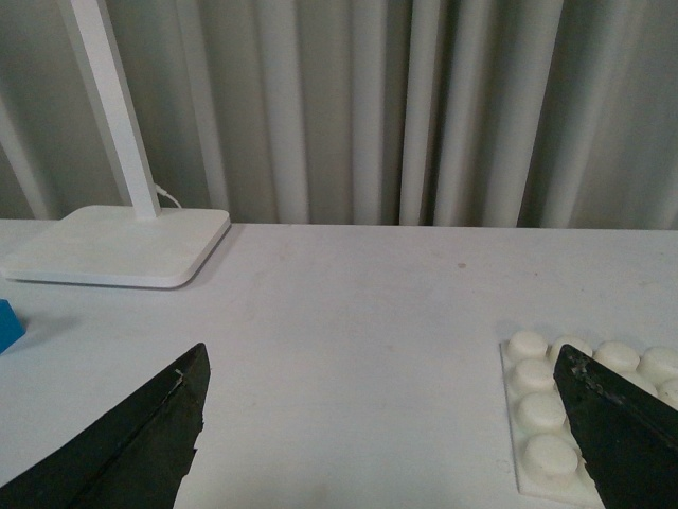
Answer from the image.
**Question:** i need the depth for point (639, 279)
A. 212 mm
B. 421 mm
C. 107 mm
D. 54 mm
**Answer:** B.

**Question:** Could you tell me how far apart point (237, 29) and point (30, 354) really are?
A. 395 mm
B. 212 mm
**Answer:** A.

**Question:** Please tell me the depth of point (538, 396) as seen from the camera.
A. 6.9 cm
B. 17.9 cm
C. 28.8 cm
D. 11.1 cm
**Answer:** C.

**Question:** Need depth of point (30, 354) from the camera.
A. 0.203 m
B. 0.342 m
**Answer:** B.

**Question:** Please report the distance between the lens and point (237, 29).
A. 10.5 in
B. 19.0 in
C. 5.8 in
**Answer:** B.

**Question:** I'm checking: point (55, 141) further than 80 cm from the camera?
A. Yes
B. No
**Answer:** B.

